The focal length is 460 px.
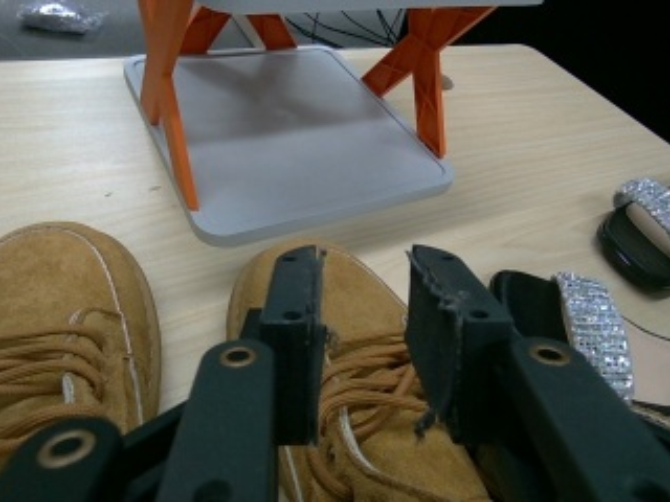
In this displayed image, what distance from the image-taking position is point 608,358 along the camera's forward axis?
0.27 metres

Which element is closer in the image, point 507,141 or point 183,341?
point 183,341

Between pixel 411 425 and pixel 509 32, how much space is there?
4.991 feet

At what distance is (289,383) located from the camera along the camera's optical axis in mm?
78

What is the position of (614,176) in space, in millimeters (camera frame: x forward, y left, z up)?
(503, -309, 82)

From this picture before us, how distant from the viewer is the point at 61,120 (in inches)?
14.95

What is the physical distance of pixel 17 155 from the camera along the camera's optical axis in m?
0.34

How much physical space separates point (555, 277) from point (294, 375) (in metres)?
0.30

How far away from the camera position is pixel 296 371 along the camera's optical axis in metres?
0.08

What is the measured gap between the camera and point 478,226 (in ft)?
1.30

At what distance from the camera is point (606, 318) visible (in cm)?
28.9

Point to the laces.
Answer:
(361, 354)

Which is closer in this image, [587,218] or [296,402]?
[296,402]

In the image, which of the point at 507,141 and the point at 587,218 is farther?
the point at 507,141

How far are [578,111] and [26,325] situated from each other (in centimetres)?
64.6

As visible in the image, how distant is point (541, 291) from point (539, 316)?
24mm

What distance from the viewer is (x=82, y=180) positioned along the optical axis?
0.34 metres

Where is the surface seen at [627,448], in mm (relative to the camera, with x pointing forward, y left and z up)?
(52, -33, -23)
